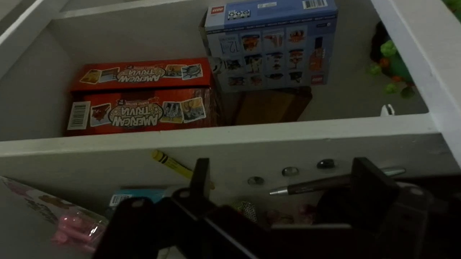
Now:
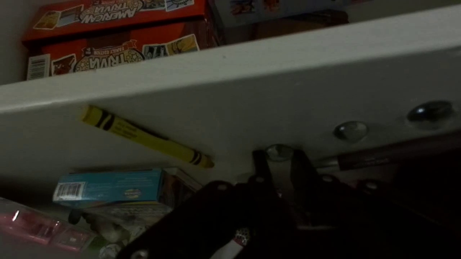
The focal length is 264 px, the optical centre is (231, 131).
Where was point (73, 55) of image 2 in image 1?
[109, 104]
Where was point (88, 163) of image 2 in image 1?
[134, 183]
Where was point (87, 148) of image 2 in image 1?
[140, 173]
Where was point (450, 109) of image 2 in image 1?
[333, 164]
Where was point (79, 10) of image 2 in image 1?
[116, 71]
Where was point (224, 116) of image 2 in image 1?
[225, 159]
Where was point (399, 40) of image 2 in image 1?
[305, 132]
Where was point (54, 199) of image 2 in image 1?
[110, 205]
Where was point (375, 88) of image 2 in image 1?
[298, 151]
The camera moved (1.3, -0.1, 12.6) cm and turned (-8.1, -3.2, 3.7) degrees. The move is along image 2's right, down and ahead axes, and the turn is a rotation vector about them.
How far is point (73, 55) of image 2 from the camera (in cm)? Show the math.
Match in image 1: (109, 104)
Lens distortion: small
With the camera's turn undone = (109, 104) rotated by (8.1, 3.2, -3.7) degrees = (121, 74)
Disparity in x = 121 - 73 = 48 px
Pixels from centre = 121 - 231 = -110 px
Depth = (focal length * move right - pixels from centre * move ahead) / disparity = (264 * 1.3 - (-110) * 12.6) / 48 = (343.2 - (-1386)) / 48 = 1729.2 / 48 = 36.0 cm
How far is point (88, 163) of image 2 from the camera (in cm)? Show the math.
Match in image 1: (134, 183)
Lens distortion: small
With the camera's turn undone = (134, 183) rotated by (8.1, 3.2, -3.7) degrees = (154, 150)
Disparity in x = 154 - 88 = 66 px
Pixels from centre = 154 - 231 = -77 px
Depth = (focal length * move right - pixels from centre * move ahead) / disparity = (264 * 1.3 - (-77) * 12.6) / 66 = (343.2 - (-970.2)) / 66 = 1313.4 / 66 = 19.9 cm
